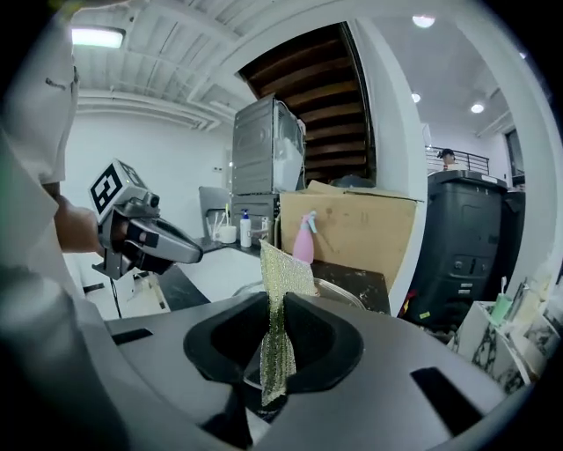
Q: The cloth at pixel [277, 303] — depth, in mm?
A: The camera sees the cloth at pixel [277, 303] at a depth of 104 millimetres.
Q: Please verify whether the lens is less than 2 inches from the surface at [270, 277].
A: No
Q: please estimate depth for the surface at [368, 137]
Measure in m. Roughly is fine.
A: Along the camera's viewing axis, the surface at [368, 137] is 1.45 metres out.
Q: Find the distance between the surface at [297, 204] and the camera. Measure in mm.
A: The camera is separated from the surface at [297, 204] by 543 millimetres.
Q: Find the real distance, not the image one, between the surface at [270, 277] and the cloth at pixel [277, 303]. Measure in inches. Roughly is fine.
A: The actual distance between the surface at [270, 277] and the cloth at pixel [277, 303] is close to 1 inch.
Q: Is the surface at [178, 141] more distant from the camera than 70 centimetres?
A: Yes
